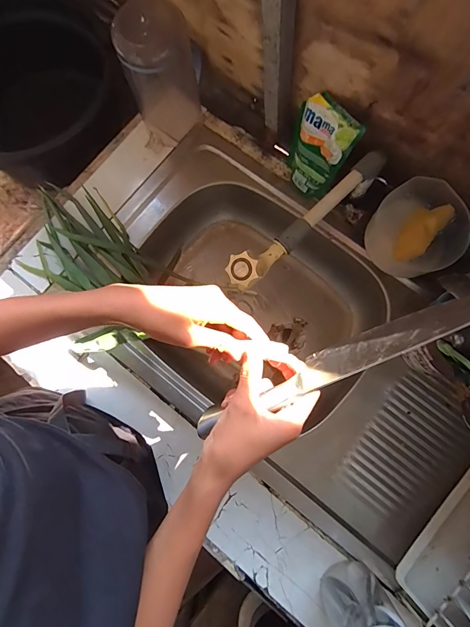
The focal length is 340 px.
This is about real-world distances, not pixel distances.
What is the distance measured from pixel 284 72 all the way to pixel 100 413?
63.1 cm

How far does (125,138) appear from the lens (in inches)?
27.72

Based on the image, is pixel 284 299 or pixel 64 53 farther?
pixel 64 53

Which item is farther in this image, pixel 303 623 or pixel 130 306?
pixel 303 623

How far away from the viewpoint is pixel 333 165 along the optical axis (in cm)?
56.8

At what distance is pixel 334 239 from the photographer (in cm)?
64.9

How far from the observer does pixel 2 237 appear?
857 millimetres

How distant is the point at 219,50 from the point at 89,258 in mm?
454

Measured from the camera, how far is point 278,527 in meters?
0.542

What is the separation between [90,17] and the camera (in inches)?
31.77

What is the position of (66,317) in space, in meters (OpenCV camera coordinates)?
(-0.164, 0.004, 0.333)

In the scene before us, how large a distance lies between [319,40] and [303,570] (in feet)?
2.521

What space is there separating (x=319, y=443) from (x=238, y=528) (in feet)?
0.613

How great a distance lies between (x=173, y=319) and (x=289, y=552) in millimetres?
448

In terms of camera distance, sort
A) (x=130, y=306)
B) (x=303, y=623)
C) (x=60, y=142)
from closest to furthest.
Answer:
(x=130, y=306) < (x=303, y=623) < (x=60, y=142)

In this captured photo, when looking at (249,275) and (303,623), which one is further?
(303,623)

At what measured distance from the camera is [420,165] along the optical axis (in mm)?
550

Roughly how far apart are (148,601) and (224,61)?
0.805m

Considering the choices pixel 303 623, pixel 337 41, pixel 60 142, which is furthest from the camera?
pixel 60 142

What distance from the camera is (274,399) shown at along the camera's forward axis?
0.326 m

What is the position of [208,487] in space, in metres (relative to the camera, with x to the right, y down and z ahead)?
(-0.024, 0.157, 0.308)

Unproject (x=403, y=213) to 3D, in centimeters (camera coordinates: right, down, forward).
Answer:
(29.2, -17.4, 59.2)

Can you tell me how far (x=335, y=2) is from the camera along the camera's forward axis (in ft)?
1.312
